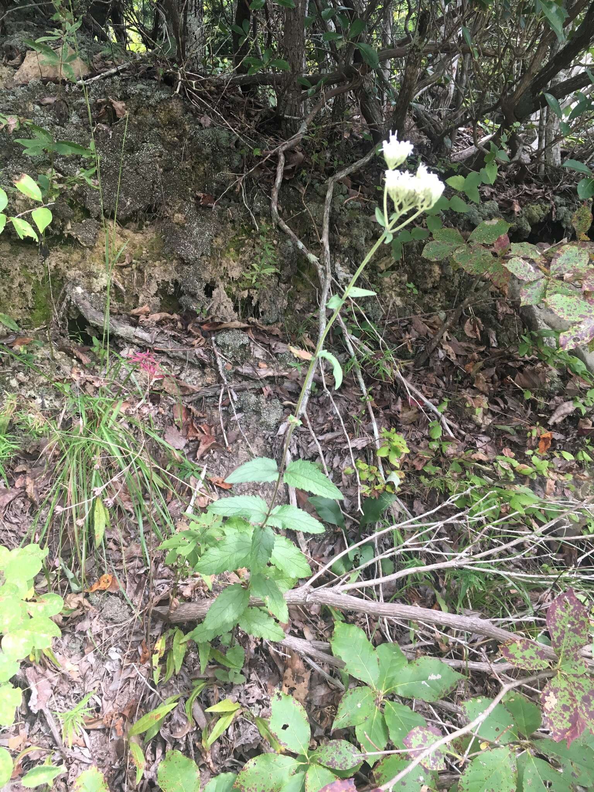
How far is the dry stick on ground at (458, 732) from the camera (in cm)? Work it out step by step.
Opposite edges: (378, 791), (550, 668)
Physical size ≈ 19.4 cm
Apparent size = √((550 − 378)² + (791 − 668)²) = 211 px
Focal length ≈ 590 px
Depth = focal length × physical size / apparent size = 590 × 19.4 / 211 = 54.2 cm
